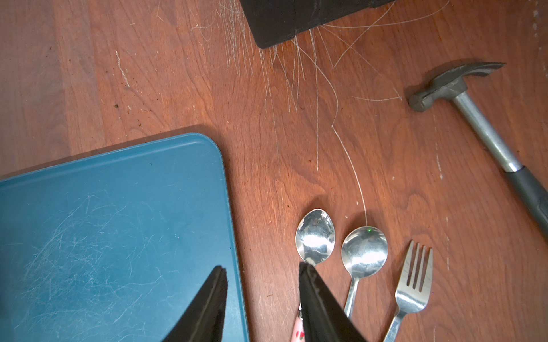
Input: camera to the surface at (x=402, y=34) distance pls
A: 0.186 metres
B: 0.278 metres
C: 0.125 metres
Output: A: 0.186 metres
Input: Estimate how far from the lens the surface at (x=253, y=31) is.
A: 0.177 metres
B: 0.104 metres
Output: A: 0.177 metres
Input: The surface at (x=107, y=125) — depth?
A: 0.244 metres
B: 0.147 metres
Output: A: 0.244 metres
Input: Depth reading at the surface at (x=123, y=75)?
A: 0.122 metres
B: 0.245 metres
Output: B: 0.245 metres
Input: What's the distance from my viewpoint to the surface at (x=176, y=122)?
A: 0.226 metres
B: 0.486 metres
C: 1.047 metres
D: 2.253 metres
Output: A: 0.226 metres
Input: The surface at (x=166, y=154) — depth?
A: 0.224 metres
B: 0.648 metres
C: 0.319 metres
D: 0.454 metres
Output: A: 0.224 metres
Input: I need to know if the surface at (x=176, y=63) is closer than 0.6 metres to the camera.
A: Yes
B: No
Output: A: Yes
